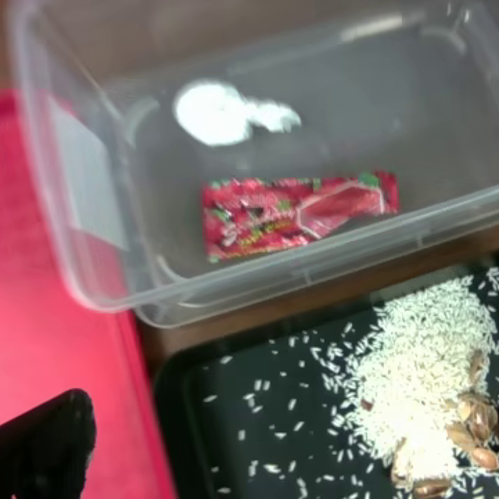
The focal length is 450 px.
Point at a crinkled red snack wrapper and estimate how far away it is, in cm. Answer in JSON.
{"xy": [268, 215], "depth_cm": 31.8}
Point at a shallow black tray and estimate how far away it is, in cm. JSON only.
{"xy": [209, 456], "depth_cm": 29.1}
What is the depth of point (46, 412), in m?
0.080
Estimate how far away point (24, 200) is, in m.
0.324
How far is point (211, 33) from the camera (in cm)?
31.9
